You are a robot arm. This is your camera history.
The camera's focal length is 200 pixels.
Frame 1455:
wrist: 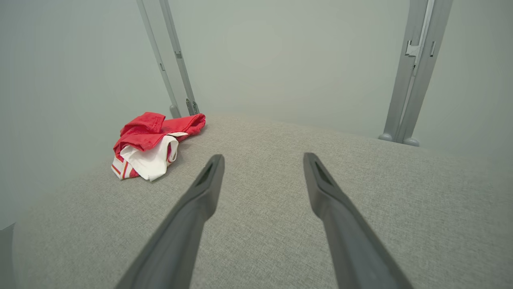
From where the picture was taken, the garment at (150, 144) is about 35.5 cm away.
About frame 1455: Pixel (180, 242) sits 6.2 cm from the camera.
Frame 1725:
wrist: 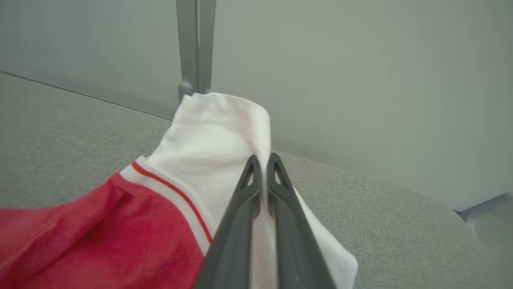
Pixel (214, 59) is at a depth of 42.5 cm.
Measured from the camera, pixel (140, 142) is 22.8 cm away.
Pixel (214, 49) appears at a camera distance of 41.0 cm.
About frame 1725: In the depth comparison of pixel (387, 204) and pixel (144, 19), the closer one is pixel (387, 204).
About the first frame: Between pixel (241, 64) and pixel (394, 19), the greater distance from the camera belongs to pixel (241, 64).
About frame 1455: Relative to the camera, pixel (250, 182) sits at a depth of 28.4 cm.
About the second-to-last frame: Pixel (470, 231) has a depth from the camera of 18.3 cm.
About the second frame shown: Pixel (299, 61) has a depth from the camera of 39.9 cm.
